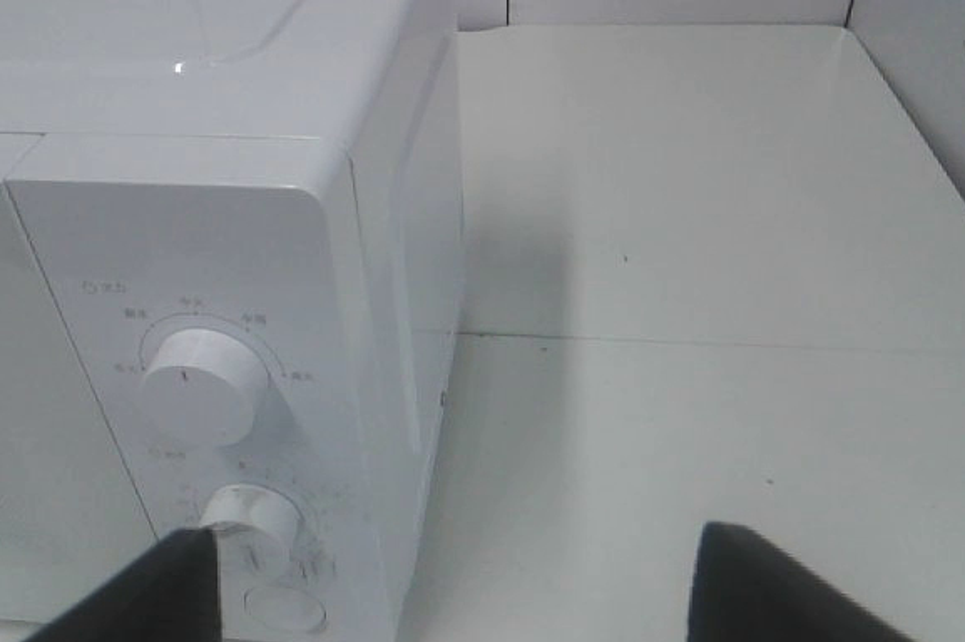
camera view, up or down, to get the fingers pointed at the microwave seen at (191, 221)
A. down
B. up
B.
tool tip to the round button seen at (206, 380), distance please
A. 556 millimeters
B. 298 millimeters
C. 159 millimeters
D. 85 millimeters
C.
What advance is still needed to bring the fingertips level with the microwave?
A. 267 millimeters
B. 74 millimeters
C. 140 millimeters
C.
Need the left-right offset of the microwave wrt the fingertips.
A. 72 millimeters right
B. 72 millimeters left
B.
